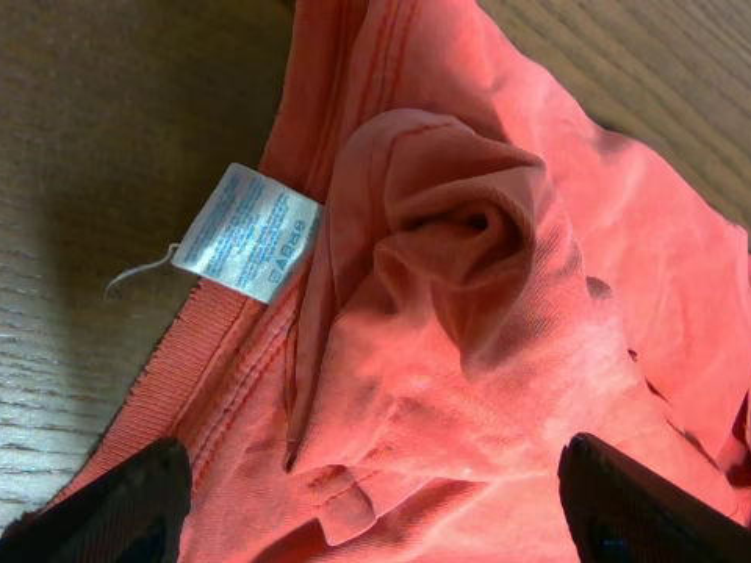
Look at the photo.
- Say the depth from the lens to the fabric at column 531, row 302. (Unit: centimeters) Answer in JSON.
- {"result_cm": 13.1}
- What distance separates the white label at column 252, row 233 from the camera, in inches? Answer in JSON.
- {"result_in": 5.4}
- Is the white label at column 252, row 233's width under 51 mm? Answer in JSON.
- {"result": true}
